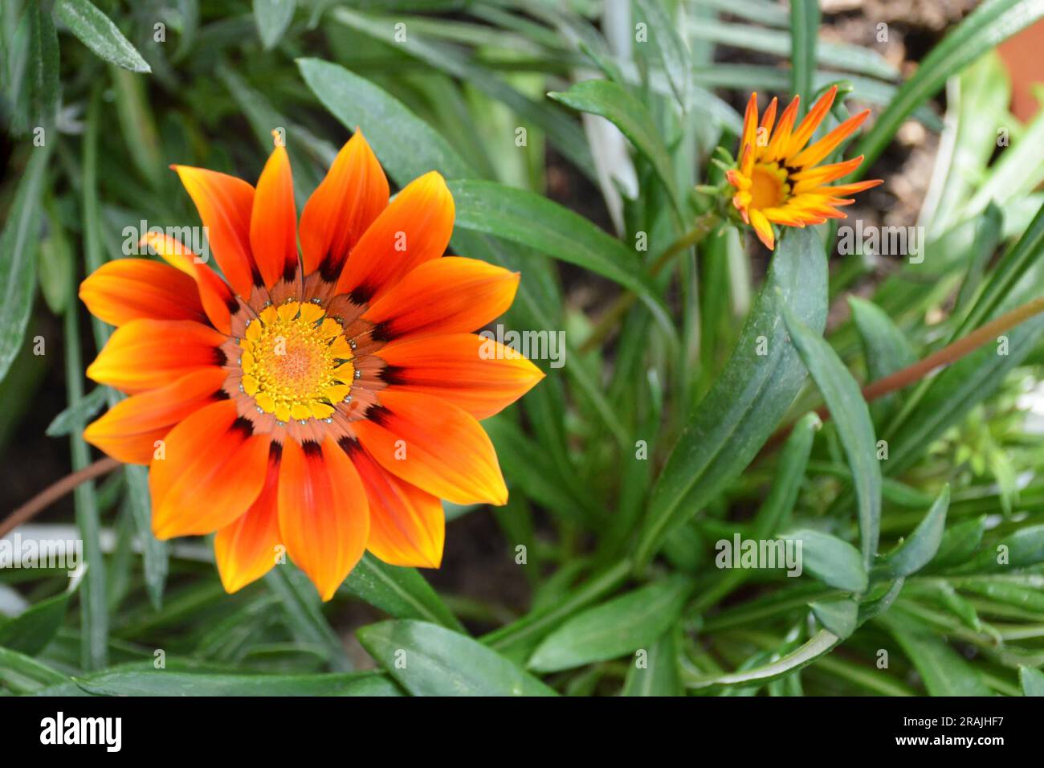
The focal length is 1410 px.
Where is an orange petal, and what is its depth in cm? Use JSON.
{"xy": [322, 511], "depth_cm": 23.1}
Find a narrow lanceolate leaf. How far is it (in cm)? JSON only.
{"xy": [744, 394], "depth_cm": 24.4}
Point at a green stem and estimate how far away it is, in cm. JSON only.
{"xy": [654, 271], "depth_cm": 27.9}
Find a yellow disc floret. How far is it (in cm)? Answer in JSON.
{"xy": [296, 362], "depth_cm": 25.3}
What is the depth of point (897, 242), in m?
0.365
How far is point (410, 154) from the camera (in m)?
0.262
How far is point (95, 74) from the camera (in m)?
0.314
